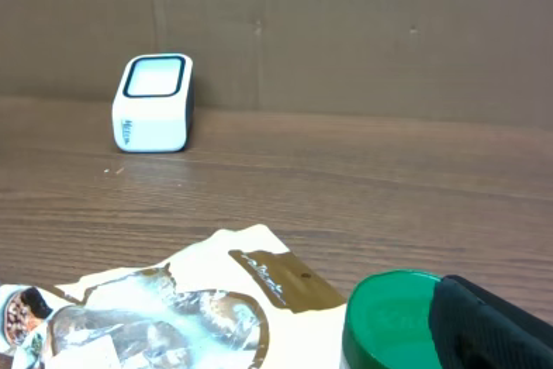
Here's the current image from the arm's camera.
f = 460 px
Order the scanner and the pouch by distance to the camera: which is closest? Return JSON. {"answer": "pouch"}
Set the gripper width for the scanner: how wide is it? (in cm) Return JSON. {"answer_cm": 9.5}
